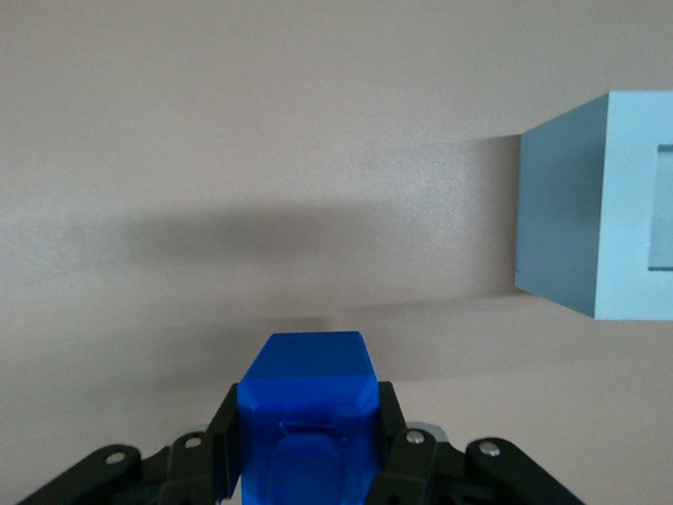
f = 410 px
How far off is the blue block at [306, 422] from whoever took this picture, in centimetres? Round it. 13
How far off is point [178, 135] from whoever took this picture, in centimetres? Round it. 23
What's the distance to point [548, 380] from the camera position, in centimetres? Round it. 25
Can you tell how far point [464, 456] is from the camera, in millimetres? 106
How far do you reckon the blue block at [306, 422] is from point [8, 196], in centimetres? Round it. 23
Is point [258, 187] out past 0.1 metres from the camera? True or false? True.
